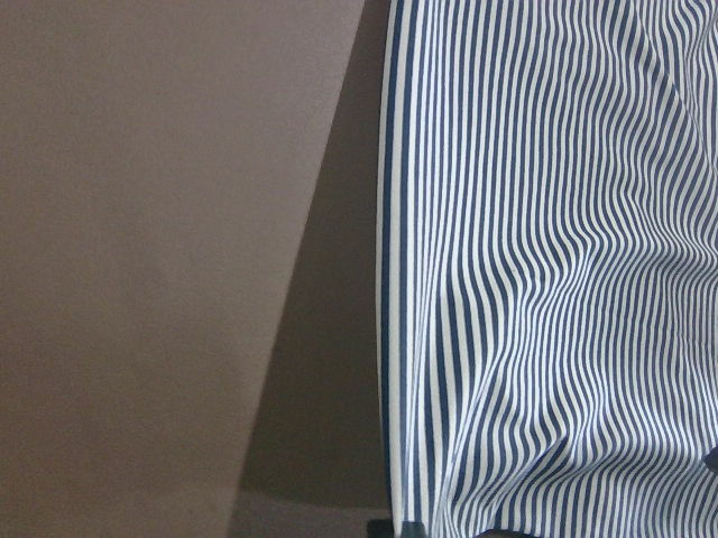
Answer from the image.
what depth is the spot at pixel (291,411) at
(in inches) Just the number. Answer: 7.7
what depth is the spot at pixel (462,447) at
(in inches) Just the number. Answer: 9.1
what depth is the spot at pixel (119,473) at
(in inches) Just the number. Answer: 6.6
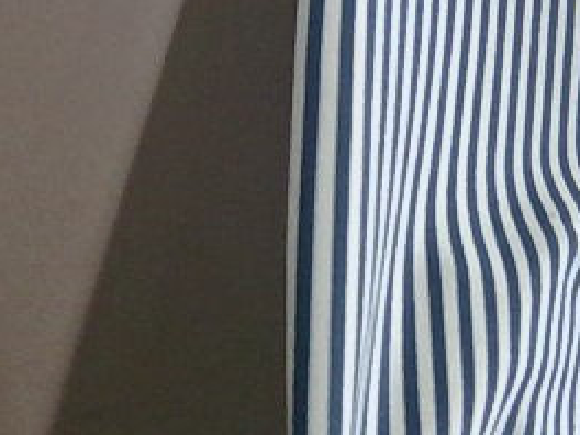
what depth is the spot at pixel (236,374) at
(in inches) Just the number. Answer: 8.4
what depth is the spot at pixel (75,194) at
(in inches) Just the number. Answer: 7.8
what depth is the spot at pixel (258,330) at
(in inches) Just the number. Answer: 8.5
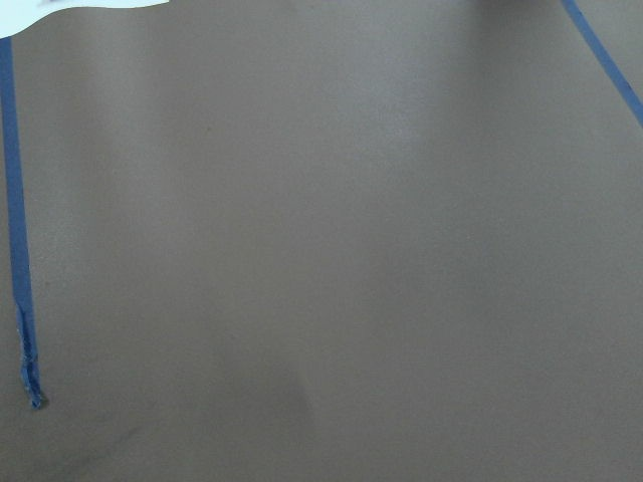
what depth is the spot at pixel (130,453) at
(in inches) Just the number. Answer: 9.1
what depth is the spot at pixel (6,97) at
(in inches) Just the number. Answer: 12.2
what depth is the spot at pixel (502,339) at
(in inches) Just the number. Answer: 10.0
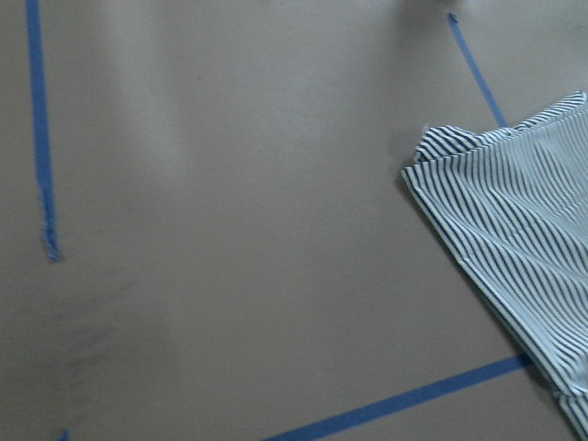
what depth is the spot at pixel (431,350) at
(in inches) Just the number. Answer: 12.1
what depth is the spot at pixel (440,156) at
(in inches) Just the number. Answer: 14.8
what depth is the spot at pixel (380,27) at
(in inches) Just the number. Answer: 17.1
